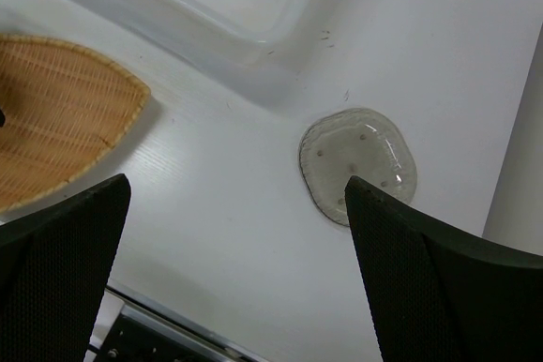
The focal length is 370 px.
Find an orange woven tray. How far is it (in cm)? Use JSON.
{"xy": [68, 102], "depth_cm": 44.7}
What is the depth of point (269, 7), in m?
0.518
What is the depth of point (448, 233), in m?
0.087
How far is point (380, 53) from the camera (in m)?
0.519
